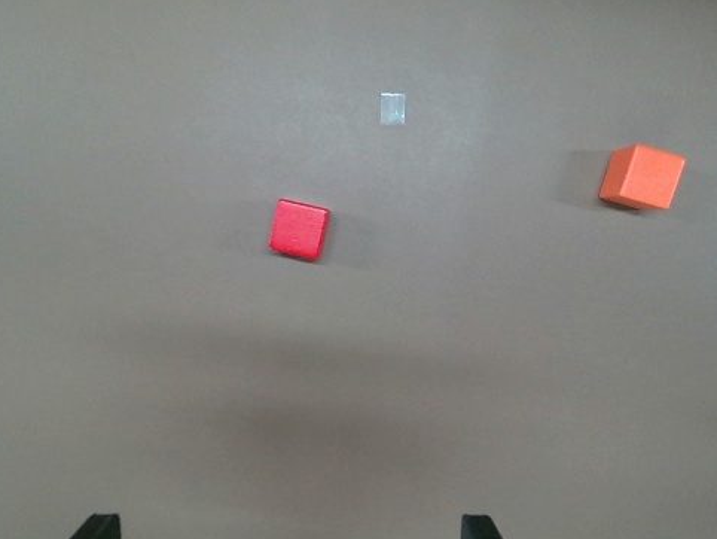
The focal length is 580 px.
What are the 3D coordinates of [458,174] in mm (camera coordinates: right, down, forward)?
(100, -94, 594)

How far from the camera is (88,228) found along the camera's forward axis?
59.4cm

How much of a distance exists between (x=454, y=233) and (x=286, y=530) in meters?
0.379

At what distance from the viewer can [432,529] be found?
633 millimetres

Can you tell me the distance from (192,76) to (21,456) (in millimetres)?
459

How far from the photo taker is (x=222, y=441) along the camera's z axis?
2.030ft

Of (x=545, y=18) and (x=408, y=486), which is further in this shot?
(x=408, y=486)

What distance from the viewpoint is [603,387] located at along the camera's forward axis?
0.619 meters

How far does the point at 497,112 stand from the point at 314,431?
0.381 metres

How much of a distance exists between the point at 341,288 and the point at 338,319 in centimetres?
3.3

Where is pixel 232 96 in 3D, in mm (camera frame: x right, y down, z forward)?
(-126, -173, 583)

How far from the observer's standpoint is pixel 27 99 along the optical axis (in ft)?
1.903

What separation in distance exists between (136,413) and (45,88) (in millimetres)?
351

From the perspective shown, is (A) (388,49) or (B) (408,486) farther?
(B) (408,486)

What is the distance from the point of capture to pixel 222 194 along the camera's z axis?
1.945ft

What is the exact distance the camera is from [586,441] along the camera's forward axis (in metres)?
0.625

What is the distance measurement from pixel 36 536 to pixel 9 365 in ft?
0.676

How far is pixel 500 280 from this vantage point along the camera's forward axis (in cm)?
60.6

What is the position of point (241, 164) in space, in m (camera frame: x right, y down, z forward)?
(-0.119, -0.106, 0.590)

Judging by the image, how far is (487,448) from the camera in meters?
0.624

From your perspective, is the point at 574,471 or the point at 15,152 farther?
the point at 574,471
